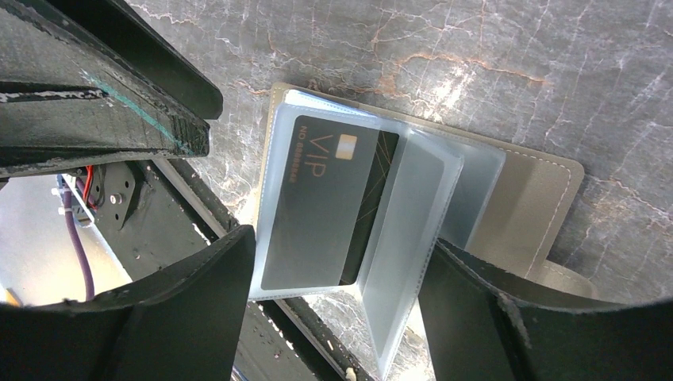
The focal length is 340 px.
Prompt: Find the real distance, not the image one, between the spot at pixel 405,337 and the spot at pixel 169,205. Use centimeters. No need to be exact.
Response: approximately 21 centimeters

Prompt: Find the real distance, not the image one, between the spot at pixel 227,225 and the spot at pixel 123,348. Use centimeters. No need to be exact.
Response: approximately 21 centimeters

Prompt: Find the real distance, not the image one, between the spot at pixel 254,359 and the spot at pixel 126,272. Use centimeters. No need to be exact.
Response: approximately 17 centimeters

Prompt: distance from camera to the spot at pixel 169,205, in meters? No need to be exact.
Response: approximately 0.28 meters

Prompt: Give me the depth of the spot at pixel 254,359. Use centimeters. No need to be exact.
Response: approximately 25 centimeters

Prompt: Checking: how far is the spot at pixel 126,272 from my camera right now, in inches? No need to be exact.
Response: approximately 13 inches

